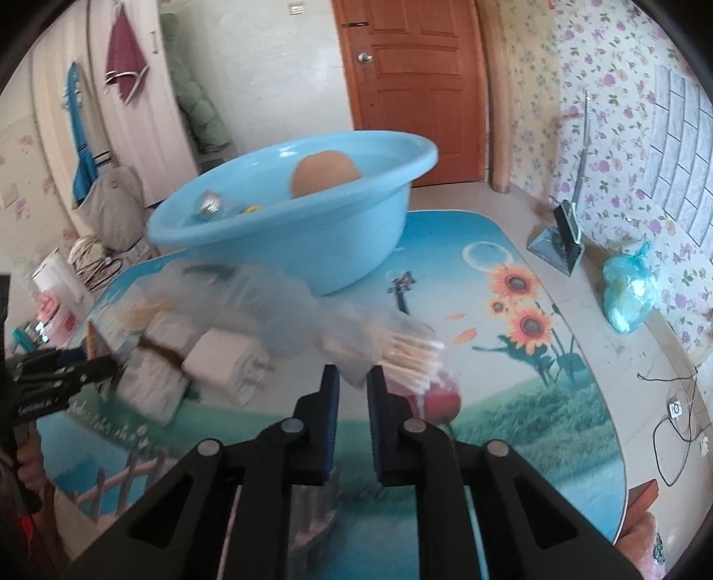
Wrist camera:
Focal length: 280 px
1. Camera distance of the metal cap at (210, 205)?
About 22.2 cm.
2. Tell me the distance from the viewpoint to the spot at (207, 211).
22.2 cm from the camera.
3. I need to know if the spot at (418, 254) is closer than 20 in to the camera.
Yep.
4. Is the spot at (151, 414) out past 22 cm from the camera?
Nope.
